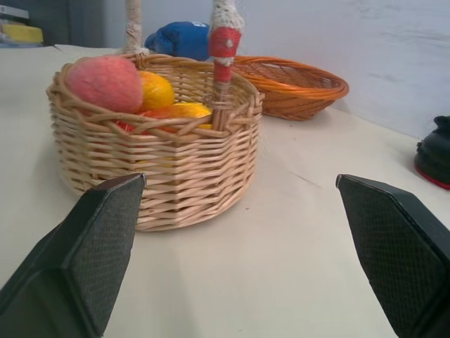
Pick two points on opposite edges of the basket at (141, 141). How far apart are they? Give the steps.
Real size ≈ 16.8 cm
Endpoints: (55, 136), (256, 149)
Size in the image = √((256 - 55)² + (149 - 136)²) = 201 px
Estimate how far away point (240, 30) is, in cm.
18.1
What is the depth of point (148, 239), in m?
0.229
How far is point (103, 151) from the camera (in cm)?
19.4
